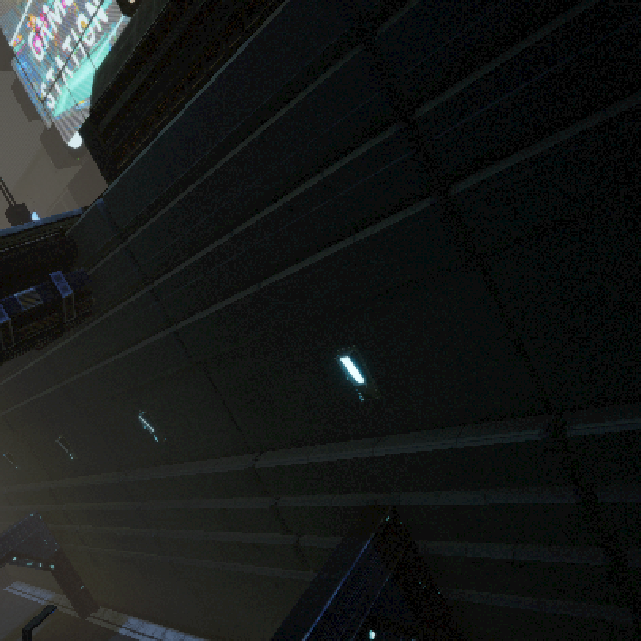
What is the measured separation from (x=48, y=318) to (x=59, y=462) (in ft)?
30.4

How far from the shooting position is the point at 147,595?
1745cm

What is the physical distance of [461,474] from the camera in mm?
7323

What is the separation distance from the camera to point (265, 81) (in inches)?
253

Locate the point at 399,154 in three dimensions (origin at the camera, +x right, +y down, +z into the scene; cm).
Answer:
(90, -191, 588)

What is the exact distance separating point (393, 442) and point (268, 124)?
5073mm

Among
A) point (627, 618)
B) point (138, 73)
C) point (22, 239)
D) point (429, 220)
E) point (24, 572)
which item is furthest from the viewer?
point (24, 572)

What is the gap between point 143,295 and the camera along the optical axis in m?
9.80

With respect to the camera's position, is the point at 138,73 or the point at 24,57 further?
the point at 24,57

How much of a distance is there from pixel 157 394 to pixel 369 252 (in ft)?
23.1

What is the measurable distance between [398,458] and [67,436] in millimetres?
12104

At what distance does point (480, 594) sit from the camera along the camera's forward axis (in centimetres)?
823

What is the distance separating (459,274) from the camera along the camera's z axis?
633 cm

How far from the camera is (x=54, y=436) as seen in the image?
1620cm

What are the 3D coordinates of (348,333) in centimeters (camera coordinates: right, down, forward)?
(41, 19, 766)

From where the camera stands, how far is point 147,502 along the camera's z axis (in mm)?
14118

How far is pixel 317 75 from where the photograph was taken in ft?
20.5

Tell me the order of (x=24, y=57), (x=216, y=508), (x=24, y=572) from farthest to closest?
(x=24, y=572) → (x=24, y=57) → (x=216, y=508)

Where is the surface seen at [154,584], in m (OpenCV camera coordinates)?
(-5.59, 8.85, 16.65)

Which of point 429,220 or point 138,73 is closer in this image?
point 429,220

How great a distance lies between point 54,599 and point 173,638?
36.8 ft

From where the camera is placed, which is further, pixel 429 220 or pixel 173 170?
pixel 173 170

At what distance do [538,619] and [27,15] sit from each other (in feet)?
100
